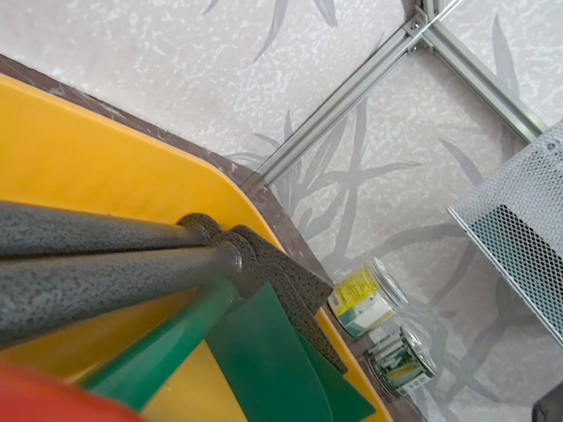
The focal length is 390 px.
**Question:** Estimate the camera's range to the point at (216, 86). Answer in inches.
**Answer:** ~22.1 in.

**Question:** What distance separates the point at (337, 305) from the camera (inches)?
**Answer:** ~22.3 in.

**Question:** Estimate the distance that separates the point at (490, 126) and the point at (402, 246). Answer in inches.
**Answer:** ~9.0 in.

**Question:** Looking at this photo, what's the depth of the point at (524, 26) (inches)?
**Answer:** ~27.6 in.

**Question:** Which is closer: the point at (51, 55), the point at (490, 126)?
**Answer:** The point at (51, 55).

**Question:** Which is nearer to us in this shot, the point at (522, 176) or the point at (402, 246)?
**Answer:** The point at (522, 176).

